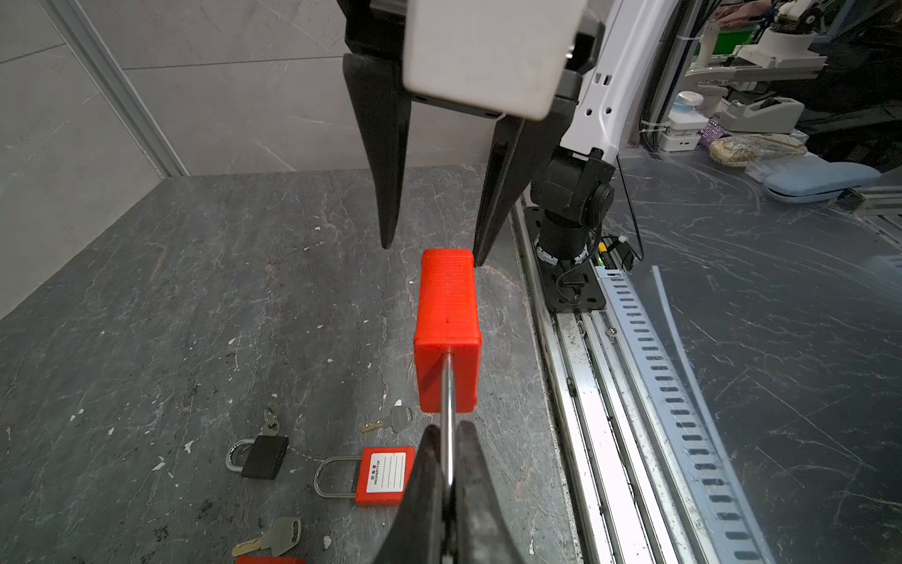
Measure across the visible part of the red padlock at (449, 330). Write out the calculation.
True size ≈ 1.9 cm
Edges: (416, 330), (480, 331)
Apparent size = √((480 − 416)² + (331 − 330)²) = 64 px
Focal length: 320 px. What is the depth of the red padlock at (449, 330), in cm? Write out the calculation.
Distance = focal length × true size ÷ apparent size = 320 × 1.9 ÷ 64 = 9.5 cm
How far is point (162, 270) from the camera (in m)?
0.47
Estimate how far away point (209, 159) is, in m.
0.71
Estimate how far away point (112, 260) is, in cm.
49.6
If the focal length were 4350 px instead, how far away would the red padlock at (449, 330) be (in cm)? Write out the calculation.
Distance = focal length × true size ÷ apparent size = 4350 × 1.9 ÷ 64 = 129.1 cm
